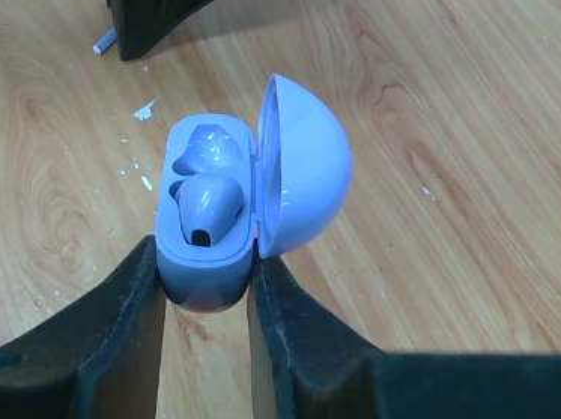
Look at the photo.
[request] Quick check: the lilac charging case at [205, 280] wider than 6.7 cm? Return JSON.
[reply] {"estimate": false}
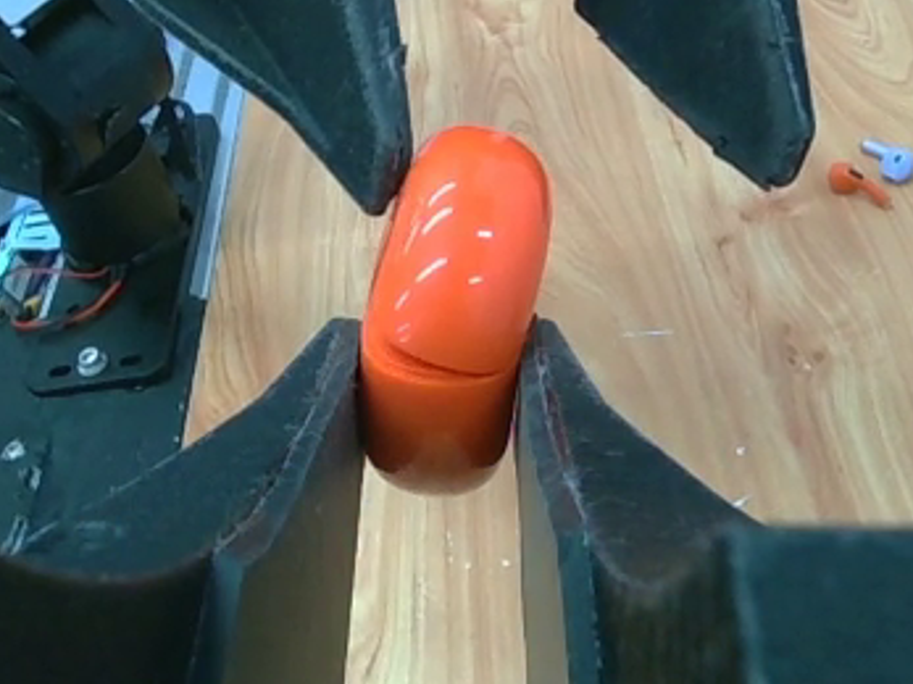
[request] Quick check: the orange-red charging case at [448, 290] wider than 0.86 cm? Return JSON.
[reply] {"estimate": true}
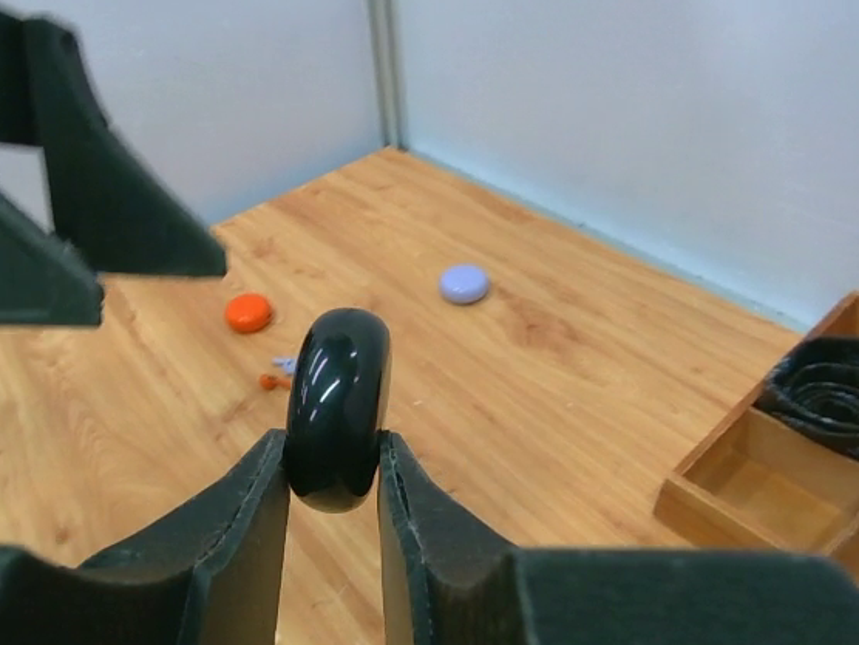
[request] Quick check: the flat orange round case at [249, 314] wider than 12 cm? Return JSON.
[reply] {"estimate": false}
